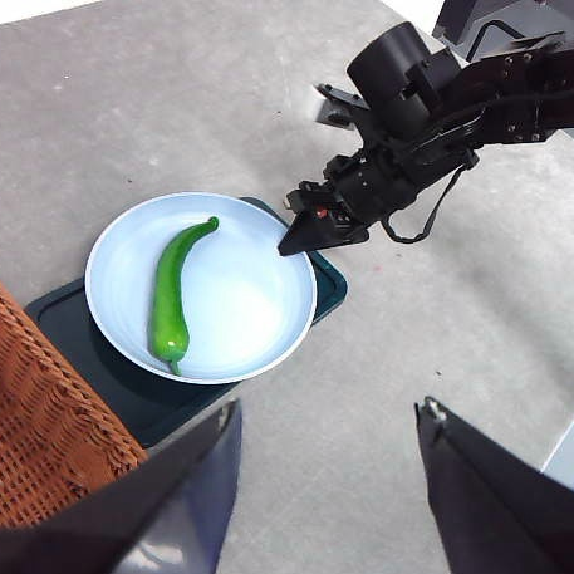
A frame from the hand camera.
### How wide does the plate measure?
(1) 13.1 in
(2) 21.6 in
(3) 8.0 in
3

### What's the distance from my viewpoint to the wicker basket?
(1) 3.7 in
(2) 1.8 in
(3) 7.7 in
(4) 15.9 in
4

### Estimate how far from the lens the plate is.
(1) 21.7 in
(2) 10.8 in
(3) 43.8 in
1

